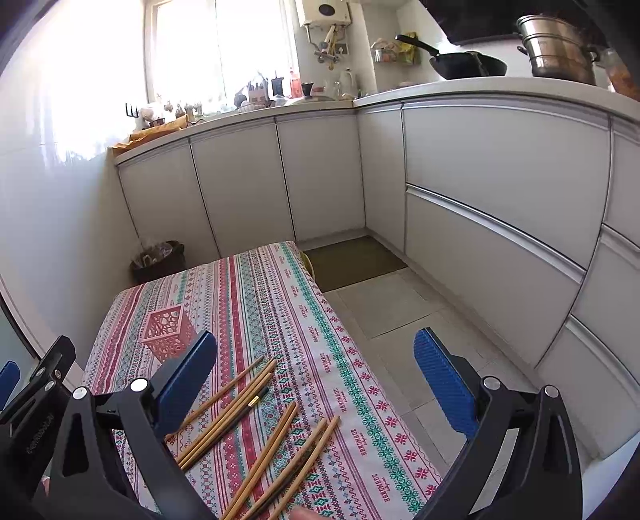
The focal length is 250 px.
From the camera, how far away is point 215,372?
1.194ft

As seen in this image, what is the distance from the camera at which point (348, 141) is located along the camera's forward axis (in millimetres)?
1101

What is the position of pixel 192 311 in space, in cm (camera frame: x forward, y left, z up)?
(51.0, 28.4, -10.7)

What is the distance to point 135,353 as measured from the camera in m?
0.398

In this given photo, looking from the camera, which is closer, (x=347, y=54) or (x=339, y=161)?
(x=339, y=161)

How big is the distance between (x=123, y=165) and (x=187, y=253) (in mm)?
567

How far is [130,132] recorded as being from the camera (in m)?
0.945

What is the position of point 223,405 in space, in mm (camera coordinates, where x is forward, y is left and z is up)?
(305, 137, -210)

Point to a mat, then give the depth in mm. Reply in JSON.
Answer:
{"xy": [352, 262], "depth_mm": 1201}

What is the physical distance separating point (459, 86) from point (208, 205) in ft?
3.566

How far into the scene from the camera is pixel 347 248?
1335 mm

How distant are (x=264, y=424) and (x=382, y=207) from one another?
104.3 cm

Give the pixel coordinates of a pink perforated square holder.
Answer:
(166, 330)

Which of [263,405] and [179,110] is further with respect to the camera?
[179,110]

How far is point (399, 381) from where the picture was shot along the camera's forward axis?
61.8 cm

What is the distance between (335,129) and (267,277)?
846mm

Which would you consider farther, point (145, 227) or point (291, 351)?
point (145, 227)

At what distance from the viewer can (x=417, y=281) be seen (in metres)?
1.000

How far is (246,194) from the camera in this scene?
1086 millimetres
